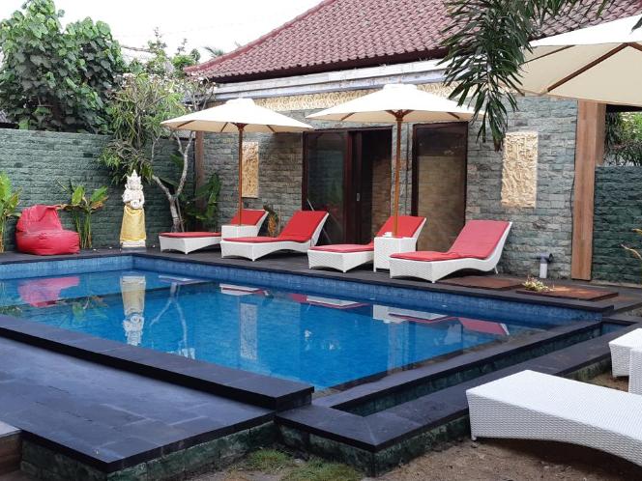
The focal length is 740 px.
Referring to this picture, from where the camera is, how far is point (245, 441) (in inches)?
161

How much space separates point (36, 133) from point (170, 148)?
2.86 metres

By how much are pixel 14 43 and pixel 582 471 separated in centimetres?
1559

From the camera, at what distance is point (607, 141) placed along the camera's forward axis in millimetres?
13917

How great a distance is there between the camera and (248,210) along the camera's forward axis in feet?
48.3

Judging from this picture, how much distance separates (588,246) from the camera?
1026 centimetres

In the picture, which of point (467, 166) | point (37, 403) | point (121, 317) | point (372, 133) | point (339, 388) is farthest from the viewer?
point (372, 133)

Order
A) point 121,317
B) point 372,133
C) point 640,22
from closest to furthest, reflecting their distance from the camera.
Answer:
1. point 640,22
2. point 121,317
3. point 372,133

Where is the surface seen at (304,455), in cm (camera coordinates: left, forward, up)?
(9, 407, -118)

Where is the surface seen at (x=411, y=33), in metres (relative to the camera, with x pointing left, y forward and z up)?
(-1.59, 13.03, 3.65)

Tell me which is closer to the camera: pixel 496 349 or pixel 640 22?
pixel 640 22

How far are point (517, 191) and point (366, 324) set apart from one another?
403cm

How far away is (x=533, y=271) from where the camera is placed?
10825mm

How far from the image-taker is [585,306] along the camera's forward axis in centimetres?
798

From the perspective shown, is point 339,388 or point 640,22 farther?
point 339,388

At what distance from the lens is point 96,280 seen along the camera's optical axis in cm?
1159

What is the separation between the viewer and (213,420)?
13.5ft

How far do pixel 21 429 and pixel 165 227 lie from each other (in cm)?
1231

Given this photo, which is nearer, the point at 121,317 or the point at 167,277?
the point at 121,317

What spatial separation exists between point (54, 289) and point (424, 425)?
7.81m

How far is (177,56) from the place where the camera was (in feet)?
74.2

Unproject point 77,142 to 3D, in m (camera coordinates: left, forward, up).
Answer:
(4.73, 14.59, 1.91)

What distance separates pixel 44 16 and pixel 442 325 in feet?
40.5
